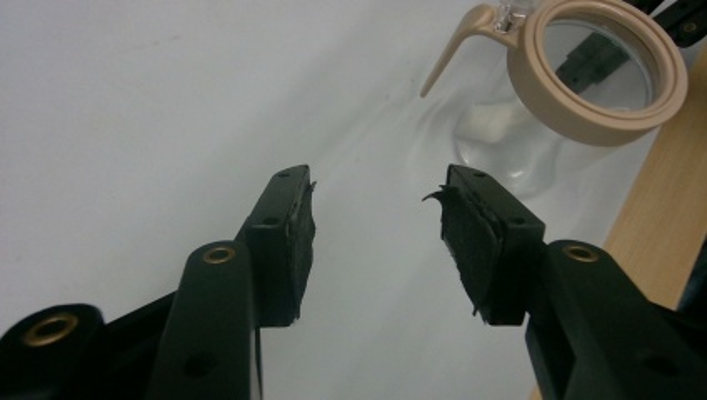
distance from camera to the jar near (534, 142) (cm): 26.3
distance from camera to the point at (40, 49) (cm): 24.7
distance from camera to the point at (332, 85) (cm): 26.3
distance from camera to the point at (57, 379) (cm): 4.9
